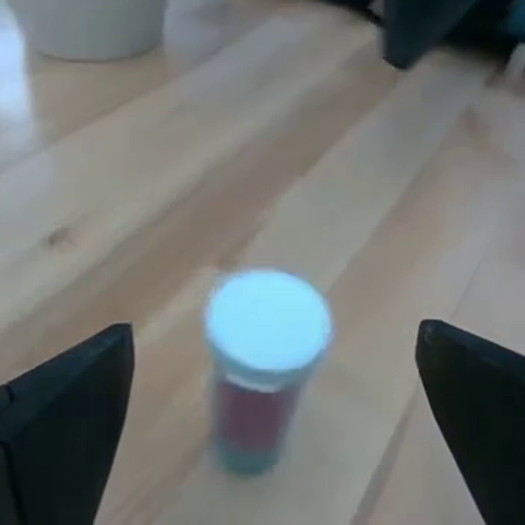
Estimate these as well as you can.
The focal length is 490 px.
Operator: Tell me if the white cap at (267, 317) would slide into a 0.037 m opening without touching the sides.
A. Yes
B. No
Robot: A.
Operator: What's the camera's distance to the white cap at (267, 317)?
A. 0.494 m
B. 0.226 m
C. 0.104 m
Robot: C.
